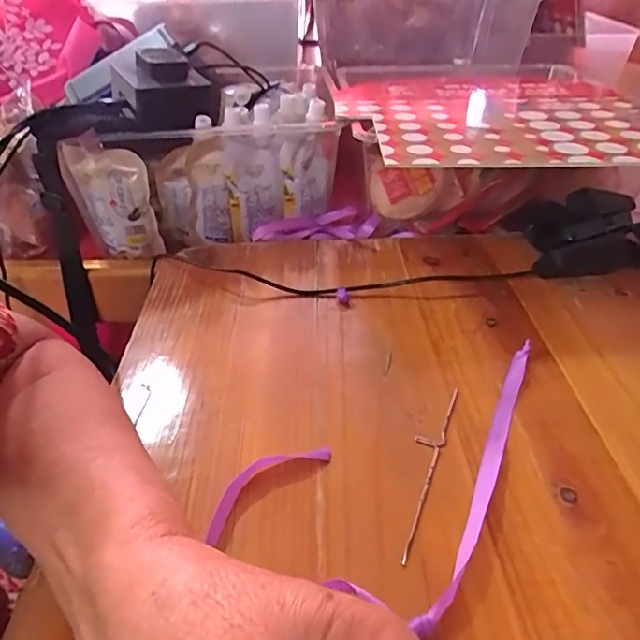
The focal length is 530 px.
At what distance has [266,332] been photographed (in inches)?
15.55

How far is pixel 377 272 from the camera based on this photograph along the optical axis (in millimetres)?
454

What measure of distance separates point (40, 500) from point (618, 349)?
13.96 inches

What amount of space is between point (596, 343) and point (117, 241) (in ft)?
1.511

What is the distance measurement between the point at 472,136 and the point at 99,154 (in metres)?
0.344

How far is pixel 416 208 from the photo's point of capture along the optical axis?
538 mm

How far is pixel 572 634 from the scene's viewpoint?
22.1 cm

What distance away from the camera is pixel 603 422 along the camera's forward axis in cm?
31.3

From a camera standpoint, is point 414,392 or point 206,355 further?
point 206,355

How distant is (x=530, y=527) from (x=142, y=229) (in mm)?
462

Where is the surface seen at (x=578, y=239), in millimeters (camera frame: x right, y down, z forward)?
(211, -66, 430)

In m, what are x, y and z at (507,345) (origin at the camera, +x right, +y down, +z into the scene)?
(0.133, 0.018, 0.373)

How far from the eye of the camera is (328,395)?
0.335 metres

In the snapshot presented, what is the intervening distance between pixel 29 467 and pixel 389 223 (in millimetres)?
404

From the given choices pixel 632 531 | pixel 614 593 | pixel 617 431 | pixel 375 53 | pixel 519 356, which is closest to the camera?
pixel 614 593

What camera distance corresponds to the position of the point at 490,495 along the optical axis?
0.277 metres

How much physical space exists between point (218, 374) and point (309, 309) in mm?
99

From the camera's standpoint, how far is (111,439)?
0.751 ft

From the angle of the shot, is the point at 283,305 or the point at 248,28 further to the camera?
the point at 248,28

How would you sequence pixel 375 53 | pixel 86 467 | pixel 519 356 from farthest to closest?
pixel 375 53, pixel 519 356, pixel 86 467

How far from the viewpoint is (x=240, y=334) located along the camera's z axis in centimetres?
39.2

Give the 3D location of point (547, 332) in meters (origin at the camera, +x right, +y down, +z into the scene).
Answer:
(0.168, 0.009, 0.389)

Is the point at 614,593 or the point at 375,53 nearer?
the point at 614,593
